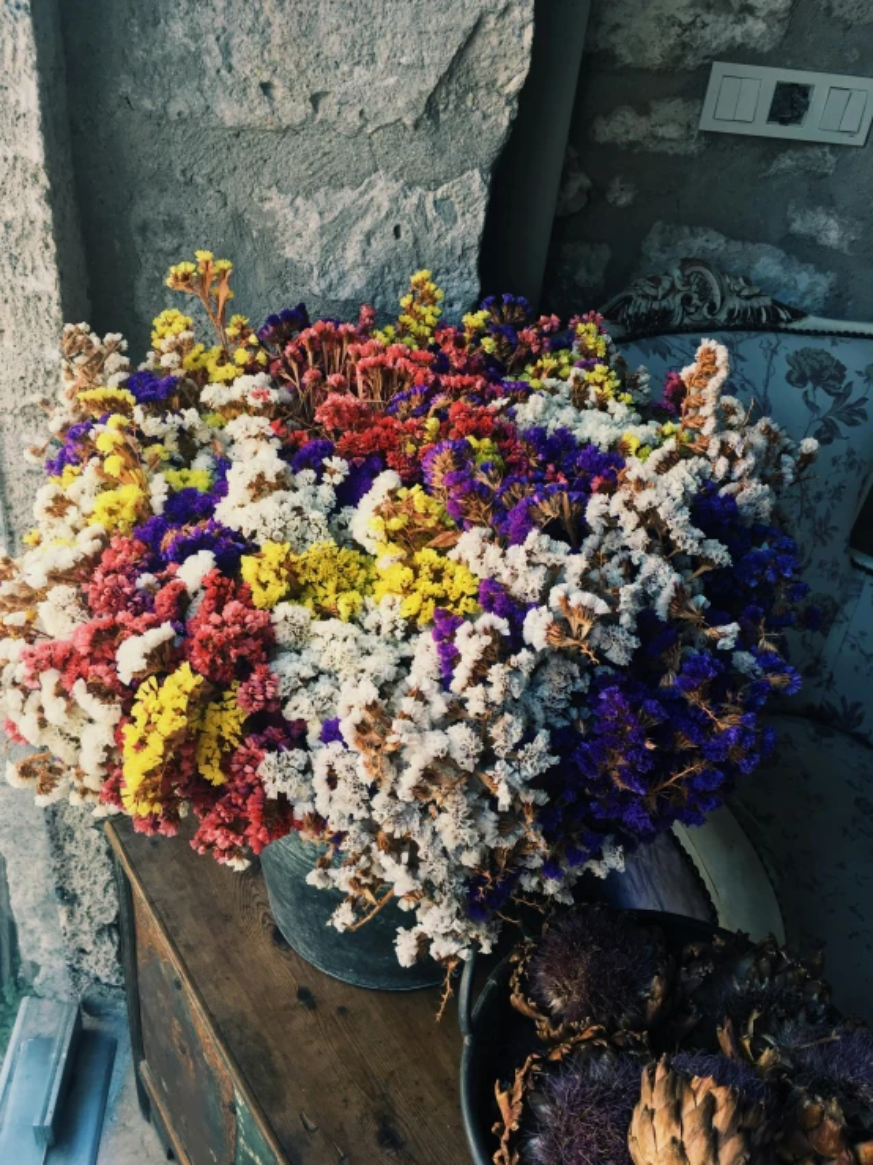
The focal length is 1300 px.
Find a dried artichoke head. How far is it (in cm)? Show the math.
Location: (747, 997)
Edge pixels: (681, 993), (829, 1000)
Apparent span = √((829 − 681)² + (1000 − 993)²) = 148 px
Physical span ≈ 11.4 cm
Distance = focal length × physical span / apparent span = 1300 × 11.4 / 148 = 100.1 cm
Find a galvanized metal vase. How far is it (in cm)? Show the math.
Location: (325, 938)
Edge pixels: (260, 859), (413, 990)
Apparent span = √((413 − 260)² + (990 − 859)²) = 201 px
Physical span ≈ 18.3 cm
Distance = focal length × physical span / apparent span = 1300 × 18.3 / 201 = 118.4 cm
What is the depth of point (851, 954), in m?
1.375
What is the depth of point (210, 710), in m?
0.999
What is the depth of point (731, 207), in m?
1.693
